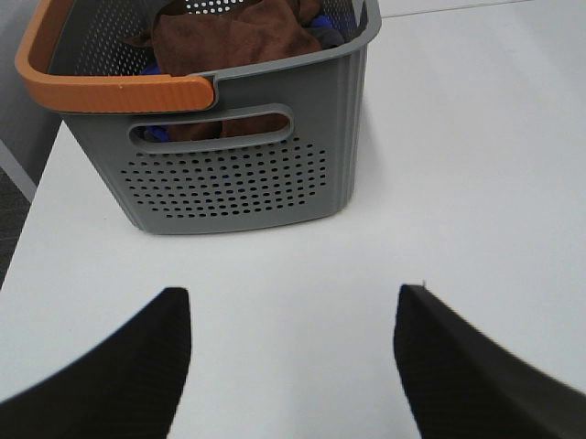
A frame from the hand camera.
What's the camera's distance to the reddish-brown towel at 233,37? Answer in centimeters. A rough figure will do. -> 41
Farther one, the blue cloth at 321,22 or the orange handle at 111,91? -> blue cloth
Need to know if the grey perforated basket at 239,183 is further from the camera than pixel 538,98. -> no
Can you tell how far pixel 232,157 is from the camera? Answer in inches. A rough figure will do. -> 14
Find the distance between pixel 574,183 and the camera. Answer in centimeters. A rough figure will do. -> 45
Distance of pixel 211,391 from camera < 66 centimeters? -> yes
